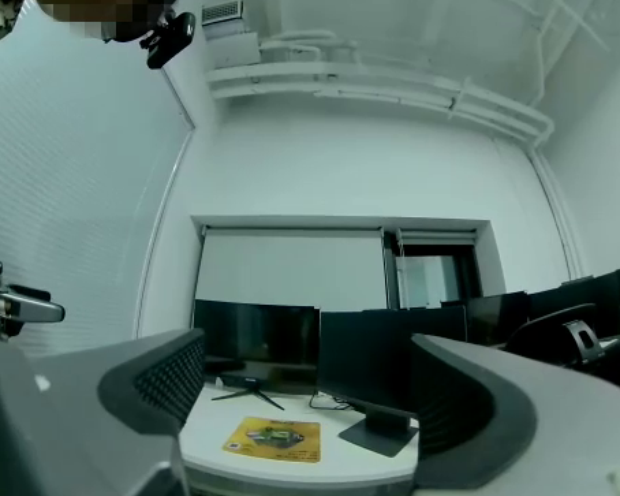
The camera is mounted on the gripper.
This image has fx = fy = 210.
Given point (421,194) and point (144,97), return the one closer to the camera. Point (144,97)
Taking point (374,401) as the closer one, how much farther is point (337,336), in m? 0.19 metres
For this image, determine the depth of point (310,197). In m, please. 1.31 metres
In this picture, how far from the camera is point (280,172), in m? 1.38 metres
What is the depth value of point (260,267), in m? 1.31 metres
how far is it point (260,267) to point (310,197)
In m, please. 0.56 metres
In the actual world, point (337,336) is how far from point (144,97), in m? 1.44 metres
